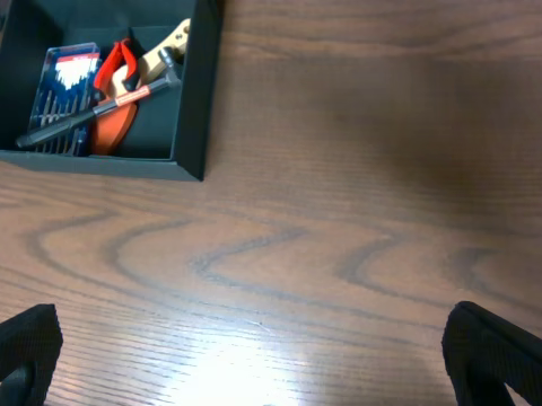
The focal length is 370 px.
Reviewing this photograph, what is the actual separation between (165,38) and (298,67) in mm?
151

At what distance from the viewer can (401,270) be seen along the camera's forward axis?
13.30 inches

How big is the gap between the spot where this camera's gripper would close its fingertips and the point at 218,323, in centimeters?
26.2

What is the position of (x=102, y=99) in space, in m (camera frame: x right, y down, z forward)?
(-0.178, -0.109, 0.368)

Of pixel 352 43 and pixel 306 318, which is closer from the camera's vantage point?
pixel 306 318

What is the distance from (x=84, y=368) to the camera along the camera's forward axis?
34.4 cm

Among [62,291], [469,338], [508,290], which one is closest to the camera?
[469,338]

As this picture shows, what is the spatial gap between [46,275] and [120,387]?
138 millimetres

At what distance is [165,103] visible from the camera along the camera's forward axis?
382mm

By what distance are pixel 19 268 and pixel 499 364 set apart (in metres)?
0.43

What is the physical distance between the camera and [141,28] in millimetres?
399

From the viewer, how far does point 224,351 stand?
0.34 meters

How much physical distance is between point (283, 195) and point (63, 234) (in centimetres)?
23.6

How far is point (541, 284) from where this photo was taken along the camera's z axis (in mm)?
328

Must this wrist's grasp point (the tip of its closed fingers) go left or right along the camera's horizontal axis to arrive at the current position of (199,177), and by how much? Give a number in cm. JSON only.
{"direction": "left", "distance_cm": 6.0}

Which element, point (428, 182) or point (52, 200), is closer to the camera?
point (428, 182)

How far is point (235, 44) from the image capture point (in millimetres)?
391

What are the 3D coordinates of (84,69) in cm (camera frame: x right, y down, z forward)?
(-20.3, -14.5, 37.6)

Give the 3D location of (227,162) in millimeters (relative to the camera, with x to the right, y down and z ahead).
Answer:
(-45, -40, 368)

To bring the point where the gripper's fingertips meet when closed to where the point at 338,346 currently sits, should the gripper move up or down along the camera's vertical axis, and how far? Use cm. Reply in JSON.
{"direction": "down", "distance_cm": 9.2}

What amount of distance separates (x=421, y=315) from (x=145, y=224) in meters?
0.27

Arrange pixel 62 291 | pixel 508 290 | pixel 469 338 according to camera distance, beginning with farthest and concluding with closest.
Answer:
pixel 62 291 > pixel 508 290 > pixel 469 338

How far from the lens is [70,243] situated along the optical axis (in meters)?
0.37

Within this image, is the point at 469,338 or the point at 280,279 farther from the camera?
the point at 280,279

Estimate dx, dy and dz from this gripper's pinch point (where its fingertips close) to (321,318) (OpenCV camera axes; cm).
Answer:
(5.5, 6.9, 24.1)

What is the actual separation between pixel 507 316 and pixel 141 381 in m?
0.33

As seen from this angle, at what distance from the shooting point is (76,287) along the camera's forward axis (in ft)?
1.17
